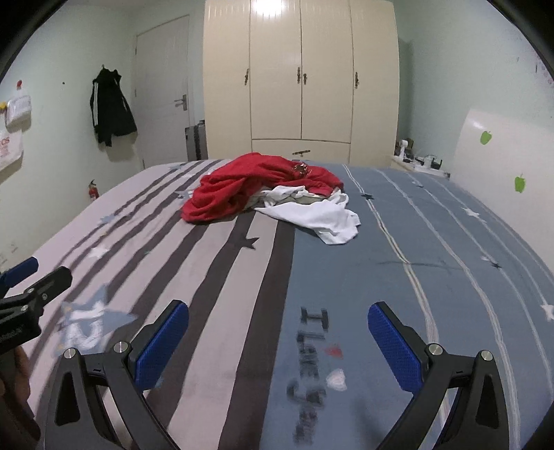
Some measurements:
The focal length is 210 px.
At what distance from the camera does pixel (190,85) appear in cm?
166.9
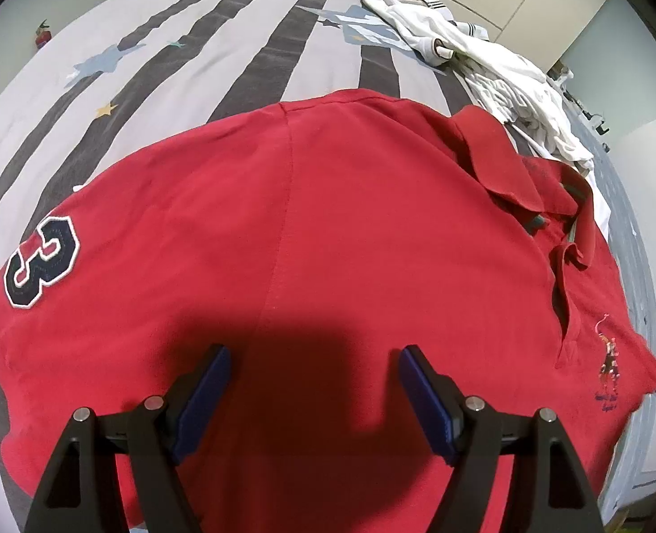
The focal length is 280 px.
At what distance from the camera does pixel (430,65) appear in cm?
26.3
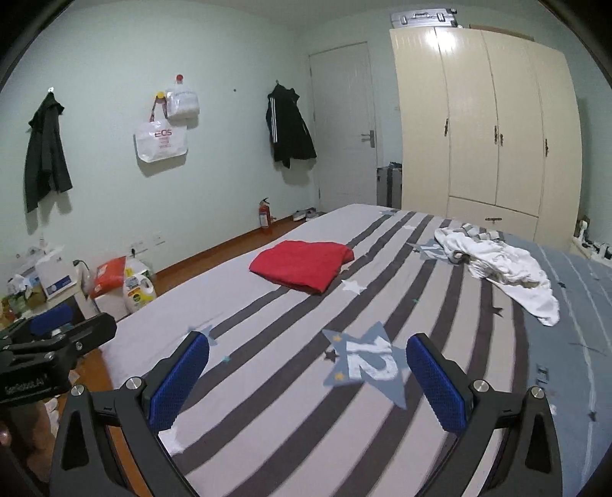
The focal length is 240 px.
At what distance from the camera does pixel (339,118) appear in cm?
223.5
